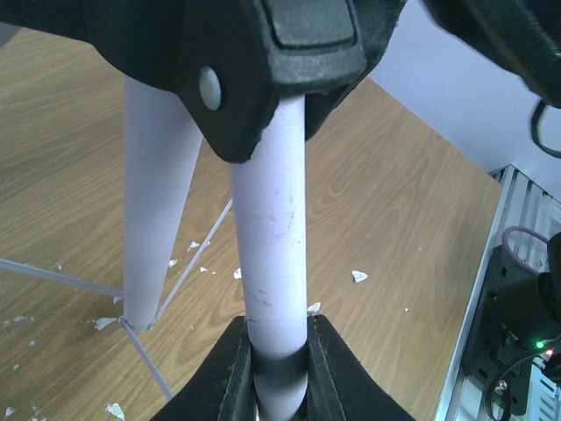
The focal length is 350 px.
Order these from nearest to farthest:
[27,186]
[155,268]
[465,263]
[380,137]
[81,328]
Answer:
[155,268] < [81,328] < [27,186] < [465,263] < [380,137]

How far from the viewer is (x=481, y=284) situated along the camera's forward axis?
0.410m

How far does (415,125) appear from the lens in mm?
540

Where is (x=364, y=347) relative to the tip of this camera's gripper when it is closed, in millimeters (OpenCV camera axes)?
(76, 87, 215)

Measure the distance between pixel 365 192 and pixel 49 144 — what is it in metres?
0.330

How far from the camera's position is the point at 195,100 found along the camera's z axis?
6.1 cm

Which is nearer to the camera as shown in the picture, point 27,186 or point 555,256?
point 27,186

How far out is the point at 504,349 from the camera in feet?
1.163

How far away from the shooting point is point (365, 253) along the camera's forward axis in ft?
1.207

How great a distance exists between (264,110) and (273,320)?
0.137 feet

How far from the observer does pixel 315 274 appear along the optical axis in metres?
0.332

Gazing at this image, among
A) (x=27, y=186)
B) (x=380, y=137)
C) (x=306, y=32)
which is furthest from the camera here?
(x=380, y=137)

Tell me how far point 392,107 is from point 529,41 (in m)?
0.449

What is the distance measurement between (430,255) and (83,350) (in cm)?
35.8

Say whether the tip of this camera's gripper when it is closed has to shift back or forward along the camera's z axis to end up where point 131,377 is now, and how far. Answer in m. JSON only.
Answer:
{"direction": "forward", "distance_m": 0.140}

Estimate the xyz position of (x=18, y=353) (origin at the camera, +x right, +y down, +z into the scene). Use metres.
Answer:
(-0.168, 0.090, 0.220)

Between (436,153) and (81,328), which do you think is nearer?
(81,328)

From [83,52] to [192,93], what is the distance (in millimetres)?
397

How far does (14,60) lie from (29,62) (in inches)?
0.47

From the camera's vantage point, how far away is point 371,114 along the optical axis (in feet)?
1.673

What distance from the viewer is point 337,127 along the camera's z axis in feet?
1.522

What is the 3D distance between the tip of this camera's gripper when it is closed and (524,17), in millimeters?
130

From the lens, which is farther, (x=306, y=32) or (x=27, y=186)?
(x=27, y=186)

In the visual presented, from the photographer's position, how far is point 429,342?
339mm

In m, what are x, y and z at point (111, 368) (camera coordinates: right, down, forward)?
(-0.115, 0.106, 0.234)

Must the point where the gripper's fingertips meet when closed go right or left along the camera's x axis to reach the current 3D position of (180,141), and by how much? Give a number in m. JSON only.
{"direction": "left", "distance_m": 0.028}

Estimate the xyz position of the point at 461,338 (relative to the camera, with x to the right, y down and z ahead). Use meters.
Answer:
(0.191, 0.130, 0.356)
